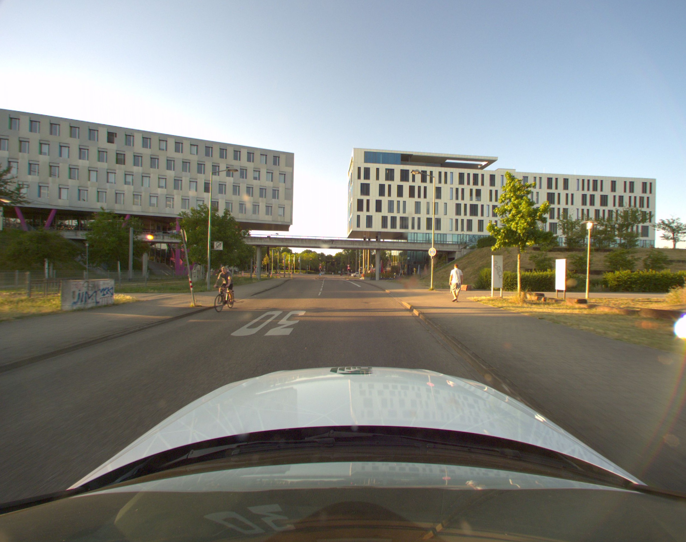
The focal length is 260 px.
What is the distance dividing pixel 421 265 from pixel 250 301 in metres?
48.3

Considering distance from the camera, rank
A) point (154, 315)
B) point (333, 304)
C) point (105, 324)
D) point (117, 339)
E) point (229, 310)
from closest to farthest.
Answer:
point (117, 339) < point (105, 324) < point (154, 315) < point (229, 310) < point (333, 304)

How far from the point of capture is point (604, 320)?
718cm

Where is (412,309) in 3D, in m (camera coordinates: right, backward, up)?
(2.52, -9.99, -1.54)

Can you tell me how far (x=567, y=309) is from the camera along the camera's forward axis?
9.29 metres

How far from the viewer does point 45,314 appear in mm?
8010

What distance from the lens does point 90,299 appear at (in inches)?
372

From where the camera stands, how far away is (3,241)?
102 ft

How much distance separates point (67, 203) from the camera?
46.0 m

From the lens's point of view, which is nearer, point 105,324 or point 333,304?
point 105,324

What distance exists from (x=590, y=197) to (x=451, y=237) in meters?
35.4

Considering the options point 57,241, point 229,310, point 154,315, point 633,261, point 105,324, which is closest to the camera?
point 105,324

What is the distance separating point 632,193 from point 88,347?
94186 millimetres

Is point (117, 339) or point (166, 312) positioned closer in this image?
point (117, 339)

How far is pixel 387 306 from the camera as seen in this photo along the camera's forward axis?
10927mm

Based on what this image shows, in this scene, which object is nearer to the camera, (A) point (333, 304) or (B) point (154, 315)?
(B) point (154, 315)

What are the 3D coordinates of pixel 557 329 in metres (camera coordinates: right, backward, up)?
(4.95, -6.05, -1.40)

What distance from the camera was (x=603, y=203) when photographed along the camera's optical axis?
6094cm

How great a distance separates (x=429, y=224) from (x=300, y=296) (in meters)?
47.4

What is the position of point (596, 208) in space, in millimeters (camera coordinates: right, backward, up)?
(58669, -60487, 14274)

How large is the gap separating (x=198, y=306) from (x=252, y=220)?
4820cm

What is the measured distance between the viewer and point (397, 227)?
5628 centimetres

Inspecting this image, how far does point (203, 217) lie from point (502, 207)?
26.5 metres
